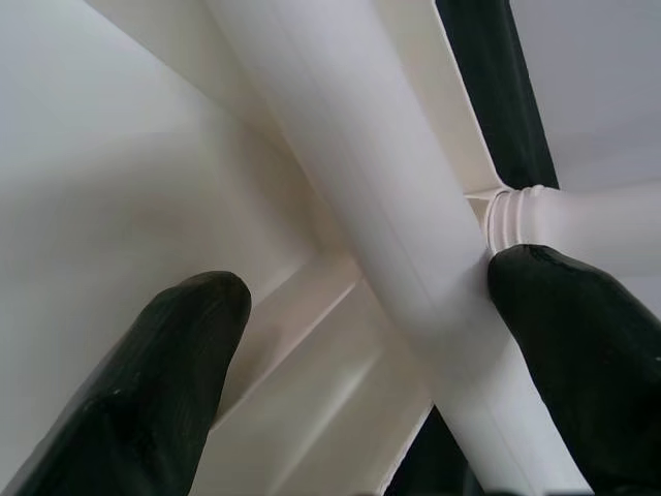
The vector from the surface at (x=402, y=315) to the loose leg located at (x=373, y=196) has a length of 0.028 m.
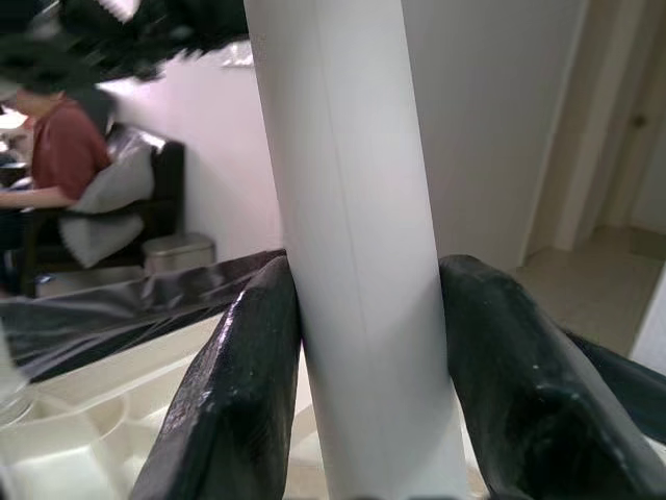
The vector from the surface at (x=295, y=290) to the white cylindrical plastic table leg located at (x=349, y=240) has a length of 0.018 m.
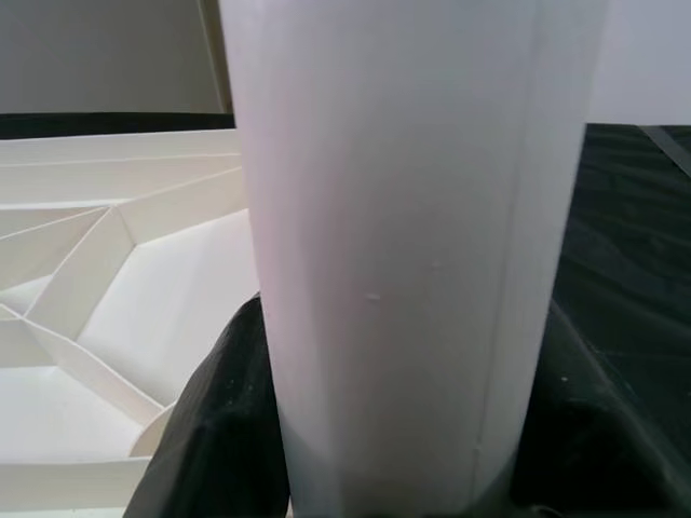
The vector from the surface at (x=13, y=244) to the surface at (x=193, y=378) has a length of 0.261 m.
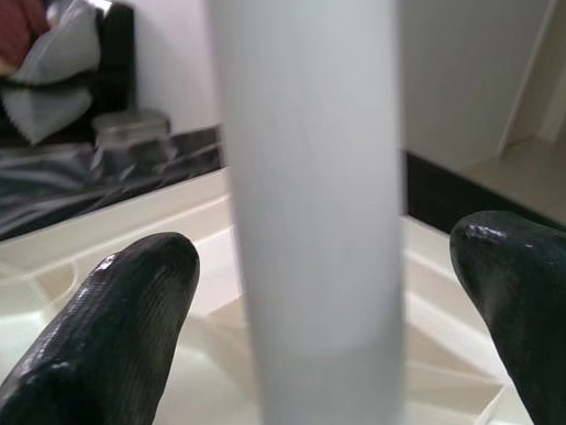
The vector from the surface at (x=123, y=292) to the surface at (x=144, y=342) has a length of 0.009 m.
